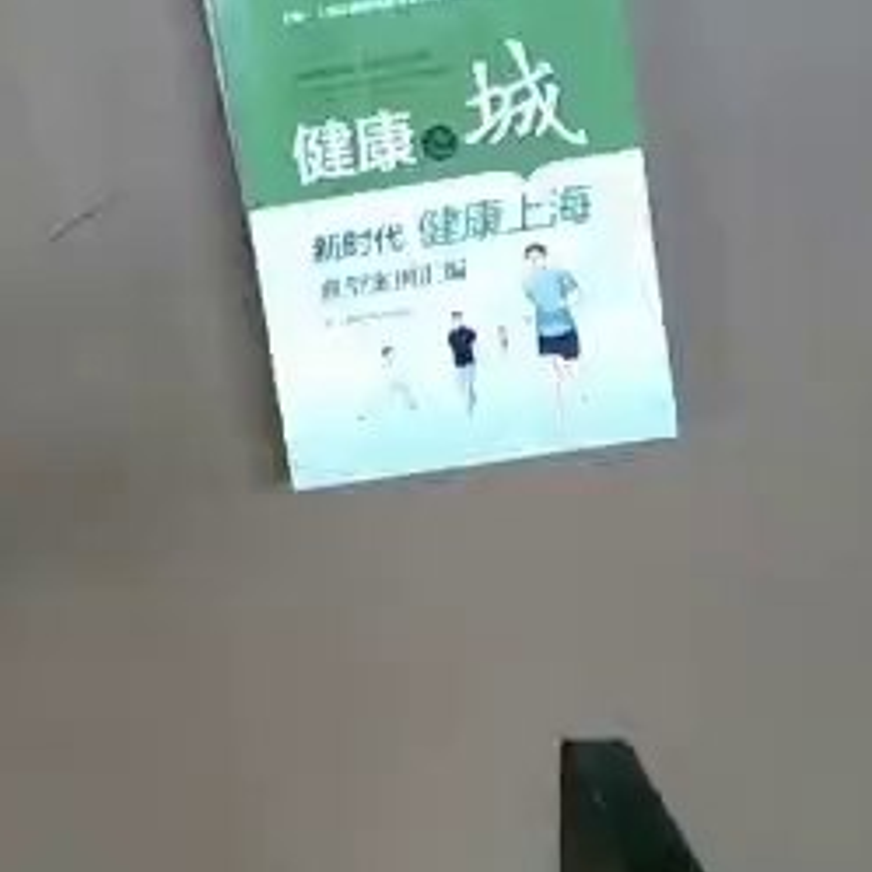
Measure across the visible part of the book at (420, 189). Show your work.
Real size ≈ 17.1 cm
Endpoints: (251, 214), (643, 158)
Size in pixels = sqrt((643 - 251)^2 + (214 - 158)^2) = 396 px
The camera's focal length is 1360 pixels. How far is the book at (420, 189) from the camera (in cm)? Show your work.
Distance from the camera = focal length * real size / size in pixels = 1360 * 17.1 / 396 = 58.7 cm
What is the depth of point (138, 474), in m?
0.644
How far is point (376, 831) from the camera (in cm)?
66.9
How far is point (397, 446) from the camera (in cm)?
60.4
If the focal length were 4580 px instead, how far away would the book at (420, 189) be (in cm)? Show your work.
Distance from the camera = focal length * real size / size in pixels = 4580 * 17.1 / 396 = 197.8 cm
